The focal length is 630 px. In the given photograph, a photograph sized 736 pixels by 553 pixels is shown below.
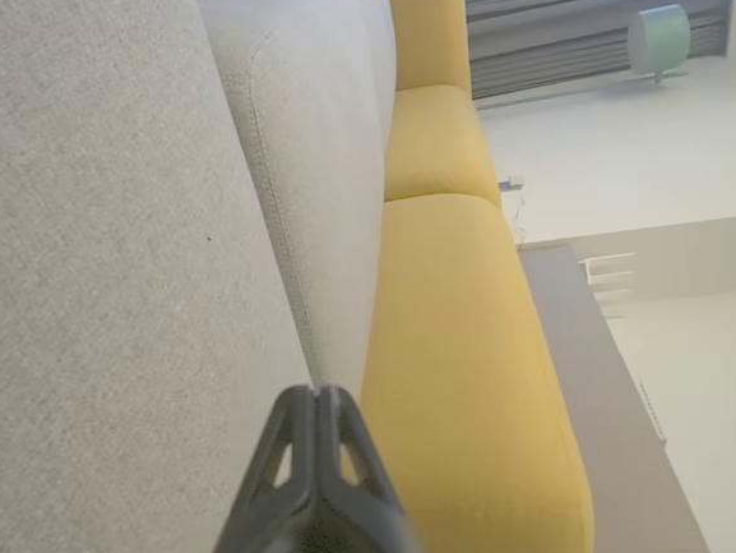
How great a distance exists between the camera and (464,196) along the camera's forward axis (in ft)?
5.38

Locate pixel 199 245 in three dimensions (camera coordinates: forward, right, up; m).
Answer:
(0.307, -0.085, 0.016)

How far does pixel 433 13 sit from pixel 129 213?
98.74 inches

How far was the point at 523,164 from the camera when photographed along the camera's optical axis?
8.318 feet

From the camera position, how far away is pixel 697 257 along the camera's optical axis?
1979 millimetres

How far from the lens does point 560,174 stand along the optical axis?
2389 millimetres

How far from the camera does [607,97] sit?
9.996 ft

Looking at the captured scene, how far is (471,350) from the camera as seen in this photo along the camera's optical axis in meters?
1.07

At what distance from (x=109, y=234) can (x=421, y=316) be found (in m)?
0.96

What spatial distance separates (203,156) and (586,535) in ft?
2.49

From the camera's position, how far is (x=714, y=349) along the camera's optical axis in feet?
5.98

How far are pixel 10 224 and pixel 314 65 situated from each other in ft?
2.21

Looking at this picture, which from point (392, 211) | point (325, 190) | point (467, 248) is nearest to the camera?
point (325, 190)

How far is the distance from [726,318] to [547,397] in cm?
122.6

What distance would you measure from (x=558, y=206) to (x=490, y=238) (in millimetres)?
840

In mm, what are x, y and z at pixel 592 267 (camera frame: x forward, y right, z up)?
(2004, 691, 28)

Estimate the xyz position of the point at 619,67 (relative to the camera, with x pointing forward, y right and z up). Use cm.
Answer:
(338.9, 129.5, 108.9)

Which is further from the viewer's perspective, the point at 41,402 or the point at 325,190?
the point at 325,190

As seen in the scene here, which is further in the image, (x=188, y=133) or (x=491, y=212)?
(x=491, y=212)

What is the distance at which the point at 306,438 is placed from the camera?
86mm

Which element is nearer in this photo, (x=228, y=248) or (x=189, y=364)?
(x=189, y=364)

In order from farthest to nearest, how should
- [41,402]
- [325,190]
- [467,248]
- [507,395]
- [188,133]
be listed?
[467,248] → [507,395] → [325,190] → [188,133] → [41,402]

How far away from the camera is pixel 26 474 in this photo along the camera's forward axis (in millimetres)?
172
